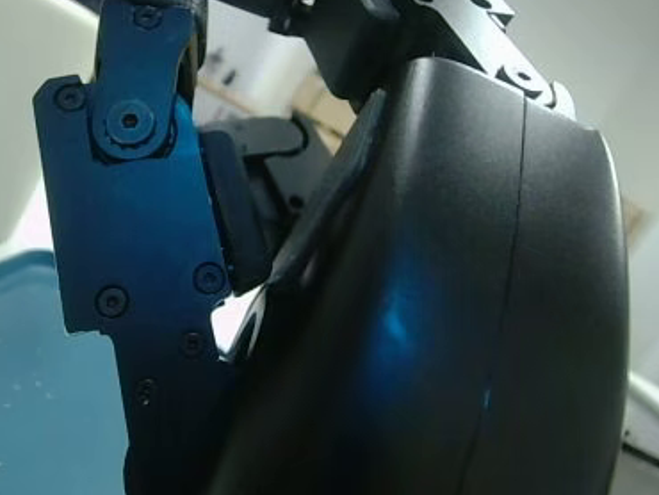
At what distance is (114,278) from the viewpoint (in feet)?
0.222

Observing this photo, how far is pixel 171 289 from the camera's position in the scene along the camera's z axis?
0.069m

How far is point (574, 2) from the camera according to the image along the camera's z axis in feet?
11.337

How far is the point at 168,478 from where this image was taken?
2.69 inches

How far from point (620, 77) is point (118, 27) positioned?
4.225 metres

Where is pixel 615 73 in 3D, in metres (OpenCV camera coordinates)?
(1.833, -1.133, 3.663)

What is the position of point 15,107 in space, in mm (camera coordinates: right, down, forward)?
(-184, -81, 287)

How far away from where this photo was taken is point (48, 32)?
27.6cm

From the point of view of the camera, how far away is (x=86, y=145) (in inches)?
2.61

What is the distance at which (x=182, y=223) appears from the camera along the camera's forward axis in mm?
69

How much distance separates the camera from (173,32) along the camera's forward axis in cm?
7.0

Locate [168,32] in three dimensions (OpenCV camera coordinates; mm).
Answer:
(-22, -30, 70)

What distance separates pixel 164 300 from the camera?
6.9 centimetres

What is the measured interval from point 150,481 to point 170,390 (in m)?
0.011

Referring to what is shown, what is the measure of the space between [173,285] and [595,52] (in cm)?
411.3
